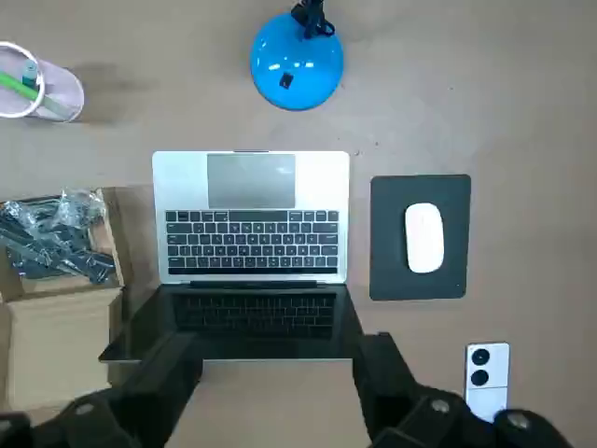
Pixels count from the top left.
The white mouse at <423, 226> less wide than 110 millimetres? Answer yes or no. Yes.
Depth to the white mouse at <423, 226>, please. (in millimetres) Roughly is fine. Approximately 565 millimetres.
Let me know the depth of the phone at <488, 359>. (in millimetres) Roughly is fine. Approximately 628 millimetres.
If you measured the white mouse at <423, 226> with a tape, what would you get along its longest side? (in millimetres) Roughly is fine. Approximately 114 millimetres.
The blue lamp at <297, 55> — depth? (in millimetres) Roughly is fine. Approximately 536 millimetres.
